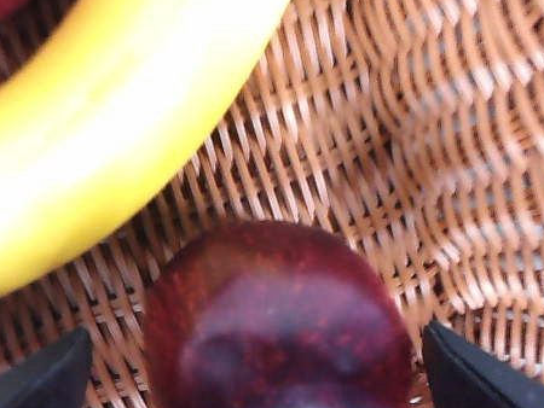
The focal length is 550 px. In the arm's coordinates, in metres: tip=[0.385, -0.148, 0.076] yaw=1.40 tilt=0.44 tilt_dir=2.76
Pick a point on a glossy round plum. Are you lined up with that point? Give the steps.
Glossy round plum: pixel (277, 356)
Where the gripper would land: (263, 339)
Offset right in the image: about 0.001 m
Offset up in the image: about -0.001 m
Image right, in the arm's axes = (cos(yaw), sin(yaw)) = (cos(1.40), sin(1.40)) = (0.170, 0.985)
Image up, in the arm's axes = (-sin(yaw), cos(yaw)) = (-0.985, 0.170)
Move = offset right * image right + offset up * image up = 0.001 * (0.170, 0.985) + (-0.001) * (-0.985, 0.170) = (0.001, 0.001) m
Goal = tip + move = (0.385, -0.148) + (0.001, 0.001) = (0.386, -0.147) m
Length of the move = sqrt(0.001^2 + 0.001^2) = 0.001 m
Lined up (within 0.02 m)? 0.001 < 0.02, so yes
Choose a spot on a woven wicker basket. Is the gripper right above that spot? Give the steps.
Woven wicker basket: pixel (492, 159)
Where the gripper would land: (263, 339)
Offset right in the image: about 0.061 m
Offset up in the image: about 0.043 m
Image right, in the arm's axes = (cos(yaw), sin(yaw)) = (cos(1.40), sin(1.40)) = (0.170, 0.985)
Image up, in the arm's axes = (-sin(yaw), cos(yaw)) = (-0.985, 0.170)
Move = offset right * image right + offset up * image up = 0.061 * (0.170, 0.985) + 0.043 * (-0.985, 0.170) = (-0.032, 0.067) m
Goal = tip + move = (0.385, -0.148) + (-0.032, 0.067) = (0.353, -0.081) m
Length of the move = sqrt((-0.032)^2 + 0.067^2) = 0.074 m
Lined up (within 0.02 m)? 0.074 >= 0.02, so no
